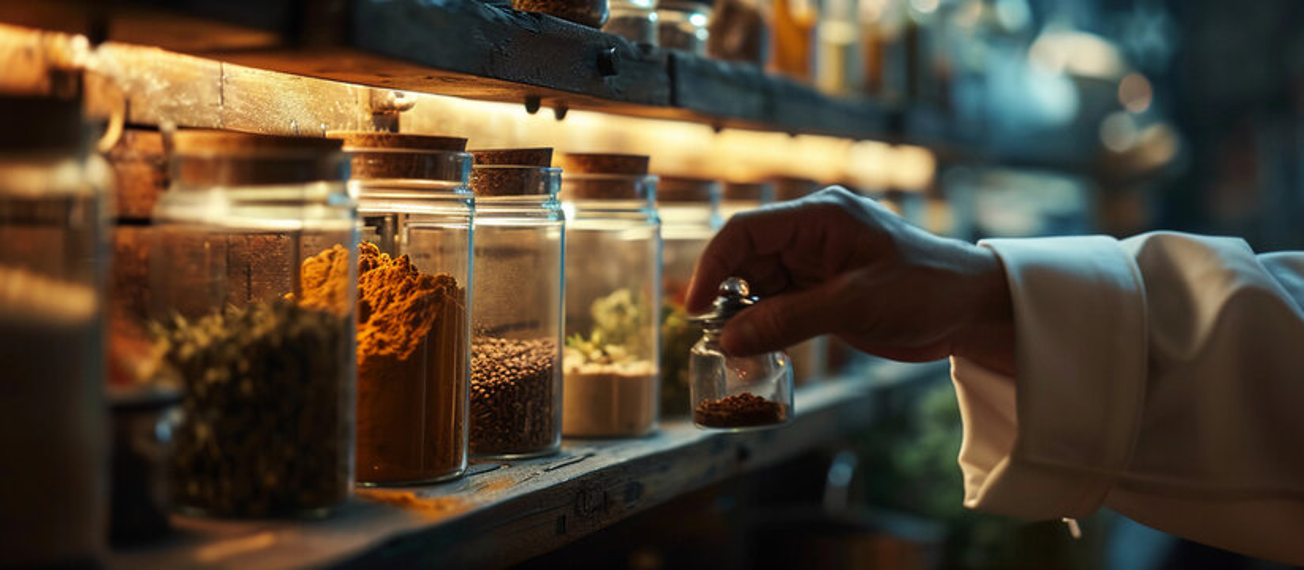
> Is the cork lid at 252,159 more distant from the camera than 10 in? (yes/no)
Yes
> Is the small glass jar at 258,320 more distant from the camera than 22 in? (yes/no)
Yes
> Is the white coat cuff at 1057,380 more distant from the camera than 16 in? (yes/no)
Yes
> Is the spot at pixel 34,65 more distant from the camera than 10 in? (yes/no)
Yes
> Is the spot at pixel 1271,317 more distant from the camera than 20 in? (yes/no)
Yes
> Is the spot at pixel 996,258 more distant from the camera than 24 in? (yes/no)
Yes
